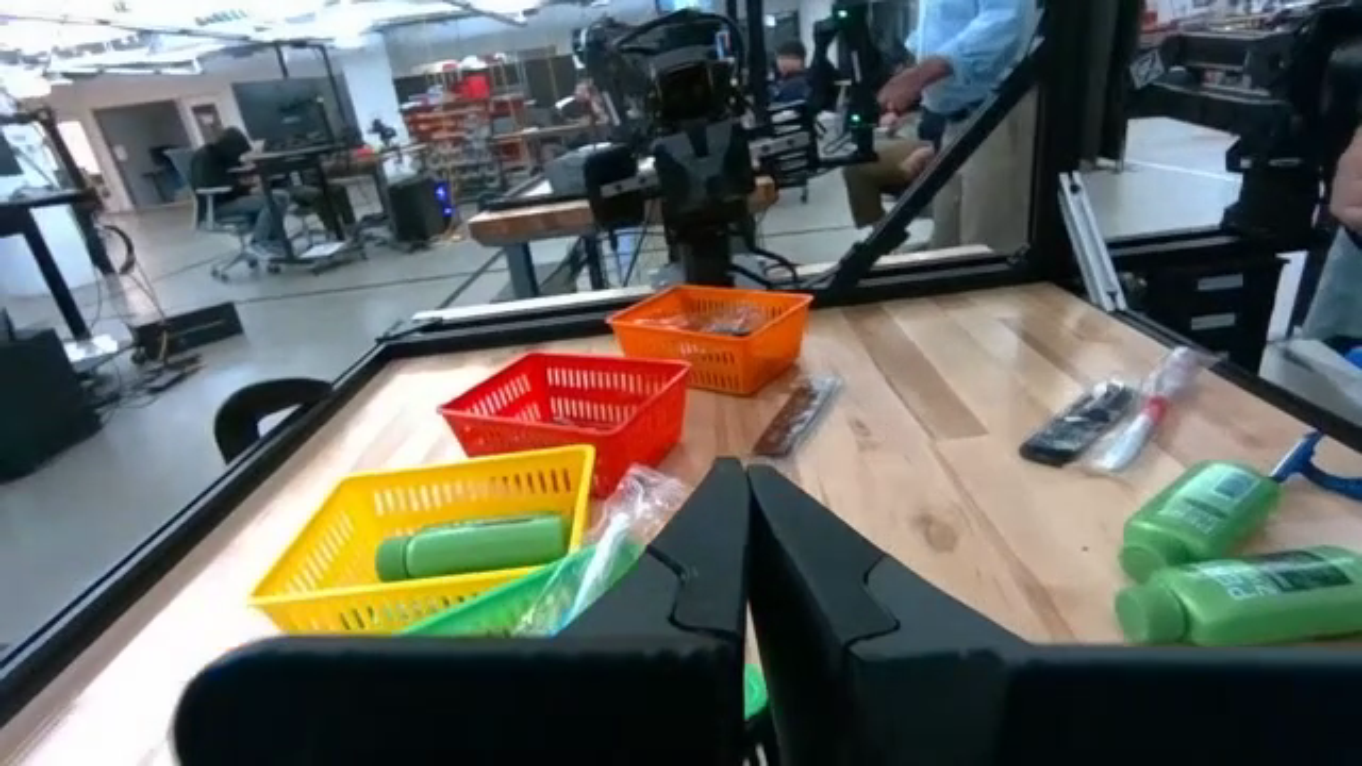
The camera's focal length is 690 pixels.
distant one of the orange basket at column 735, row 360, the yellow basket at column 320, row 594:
the orange basket
